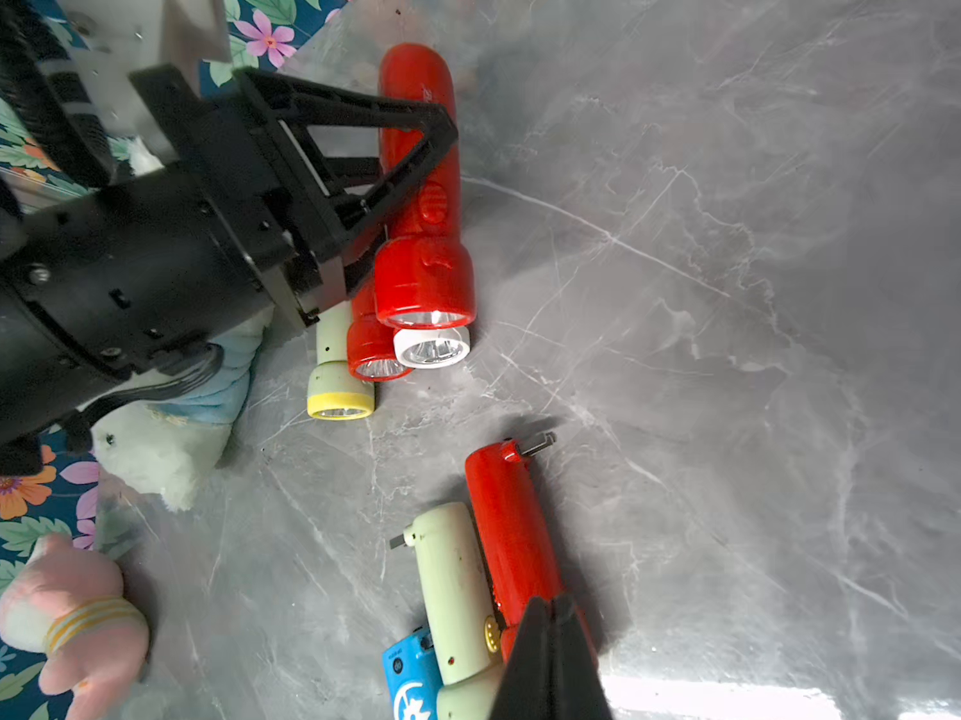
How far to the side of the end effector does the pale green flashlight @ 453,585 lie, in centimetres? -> 5.0 centimetres to the left.
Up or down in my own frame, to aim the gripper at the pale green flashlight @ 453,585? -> Down.
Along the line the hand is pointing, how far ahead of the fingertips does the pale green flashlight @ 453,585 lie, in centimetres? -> Approx. 10.6 centimetres.
